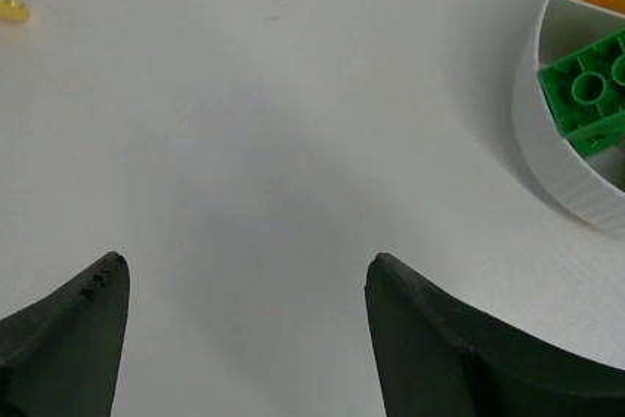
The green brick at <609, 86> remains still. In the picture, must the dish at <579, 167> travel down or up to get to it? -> up
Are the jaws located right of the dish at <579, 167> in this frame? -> Nope.
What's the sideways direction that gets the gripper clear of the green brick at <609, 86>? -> left
